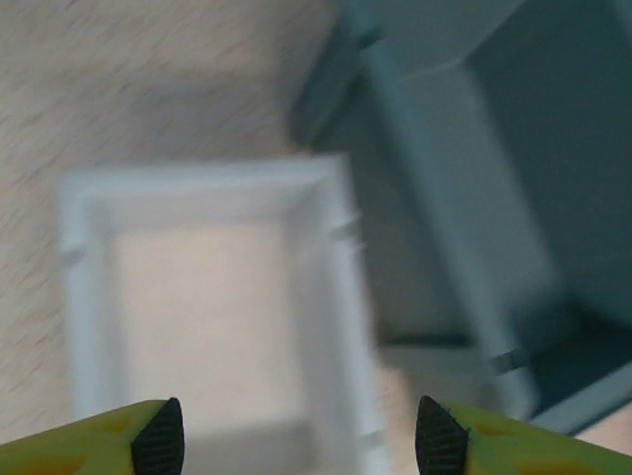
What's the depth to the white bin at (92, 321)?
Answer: 196 millimeters
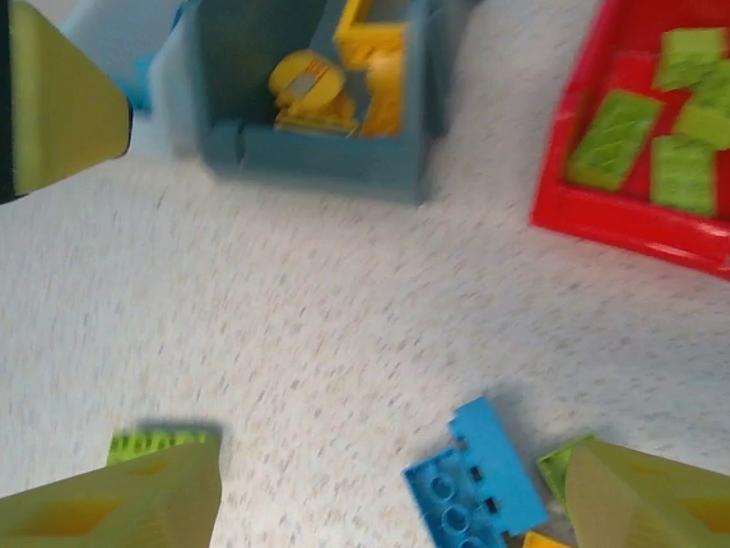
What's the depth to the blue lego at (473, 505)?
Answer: 242 millimeters
